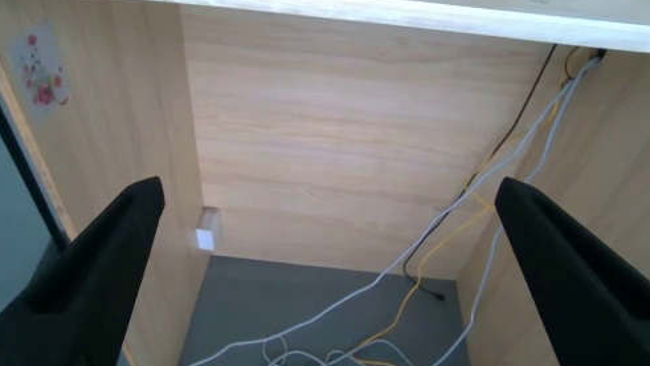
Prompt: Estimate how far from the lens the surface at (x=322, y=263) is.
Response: About 135.8 cm.

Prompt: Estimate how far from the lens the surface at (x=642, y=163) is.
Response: About 72.8 cm.

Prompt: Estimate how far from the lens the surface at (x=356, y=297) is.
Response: About 130.2 cm.

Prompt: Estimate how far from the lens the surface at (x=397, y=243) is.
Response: About 128.9 cm.

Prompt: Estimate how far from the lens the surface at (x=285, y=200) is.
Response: About 118.5 cm.

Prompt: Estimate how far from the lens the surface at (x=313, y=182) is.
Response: About 113.7 cm.

